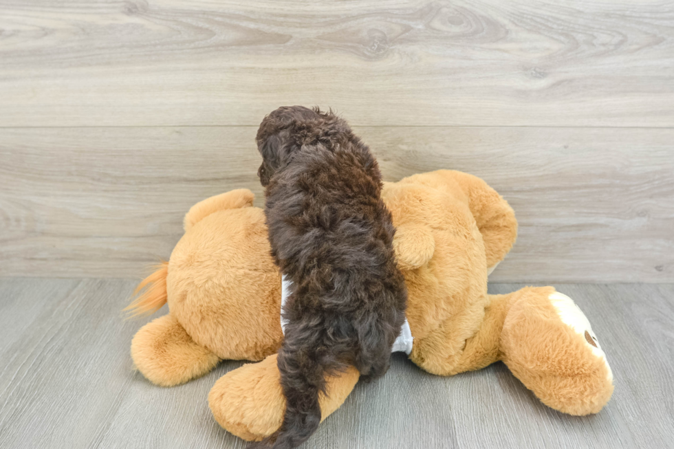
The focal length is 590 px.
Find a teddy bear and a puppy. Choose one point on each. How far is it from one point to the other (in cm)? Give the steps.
Teddy bear: pixel (437, 307), depth ≈ 64.2 cm
Puppy: pixel (327, 260), depth ≈ 56.2 cm
Gap in the image plane ≈ 13.1 cm
Depth gap = 64.2 - 56.2 = 8.0 cm
Straight-line distance = sqrt(gap in the image plane^2 + depth gap^2) = sqrt(13.1^2 + 8.0^2) = 15.3 cm
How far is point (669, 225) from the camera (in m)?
0.836
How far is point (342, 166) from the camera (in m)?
0.594
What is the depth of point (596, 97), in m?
0.768
